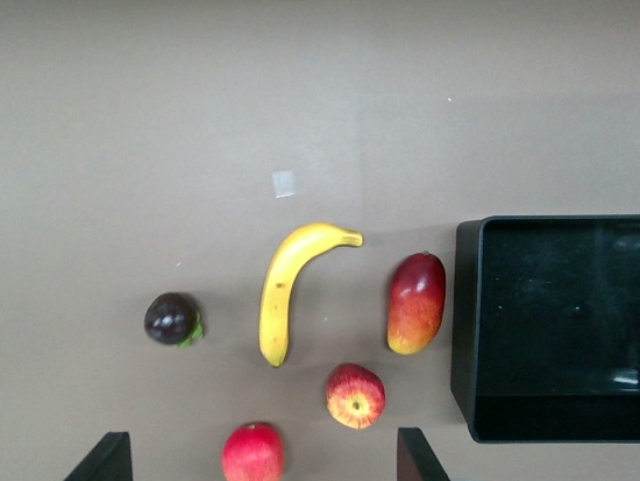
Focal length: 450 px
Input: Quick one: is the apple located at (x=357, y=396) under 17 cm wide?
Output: yes
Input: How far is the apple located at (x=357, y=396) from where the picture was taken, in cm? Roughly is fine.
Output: around 51 cm
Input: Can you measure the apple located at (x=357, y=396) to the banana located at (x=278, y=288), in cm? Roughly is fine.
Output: around 15 cm
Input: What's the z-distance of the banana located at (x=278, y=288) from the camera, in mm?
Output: around 521 mm
